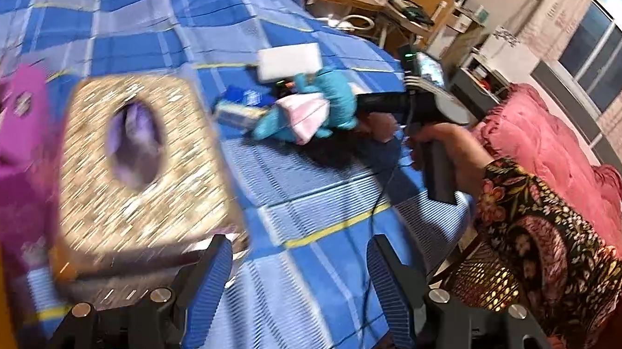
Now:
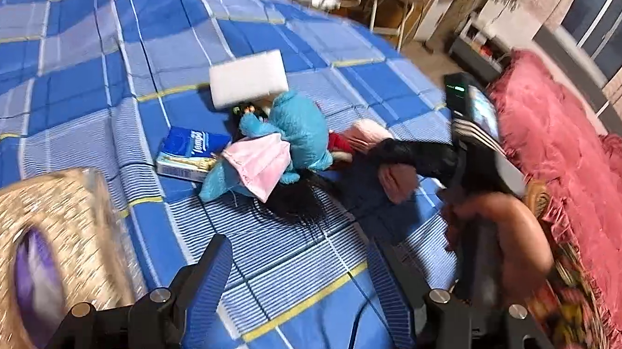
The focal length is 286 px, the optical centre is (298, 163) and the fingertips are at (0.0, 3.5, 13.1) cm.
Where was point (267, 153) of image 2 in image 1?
[312, 105]
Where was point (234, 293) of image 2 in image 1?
[278, 210]
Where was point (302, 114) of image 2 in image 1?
[339, 81]
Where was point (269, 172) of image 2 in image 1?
[312, 120]
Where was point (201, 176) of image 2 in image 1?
[252, 122]
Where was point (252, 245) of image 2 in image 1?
[292, 177]
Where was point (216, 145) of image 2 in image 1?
[267, 101]
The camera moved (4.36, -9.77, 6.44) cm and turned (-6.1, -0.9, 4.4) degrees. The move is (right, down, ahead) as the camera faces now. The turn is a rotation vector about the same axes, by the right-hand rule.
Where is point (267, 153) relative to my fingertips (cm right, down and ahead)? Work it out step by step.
Match in image 1: (312, 105)
Lens distortion: small
Corrected for the turn = (312, 105) rotated by (6.1, 0.9, -4.4) degrees = (311, 71)
Disparity in y = 71 - 153 = -82 px
Pixels from centre = 71 - 163 = -92 px
Depth = (focal length · move down - pixels from centre · move ahead) / disparity = (286 · (-9.77) - (-92) · 6.44) / (-82) = (-2794.22 - (-592.48)) / (-82) = -2201.74 / (-82) = 26.9 cm
Right of the camera = (x - centre x) · depth / focal length = (267 - 298) · 26.9 / 286 = -2.9 cm
Down from the camera = (y - centre y) · depth / focal length = (153 - 163) · 26.9 / 286 = -0.9 cm
Offset = (right, down, depth) - fingertips = (-2.9, -0.9, 26.9) - (0.0, 3.5, 13.1) = (-2.9, -4.4, 13.8) cm
Between the fingers? no
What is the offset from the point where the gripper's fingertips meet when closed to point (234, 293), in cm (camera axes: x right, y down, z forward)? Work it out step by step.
Match in image 1: (278, 210)
Lens distortion: too large to triangulate
Depth by eye ≈ 23.1 cm
Right of the camera ≈ -5.7 cm
Down from the camera ≈ 11.6 cm
Offset = (right, down, depth) - fingertips = (-5.7, 11.6, 23.1) - (0.0, 3.5, 13.1) = (-5.7, 8.1, 10.0) cm
Between the fingers? no
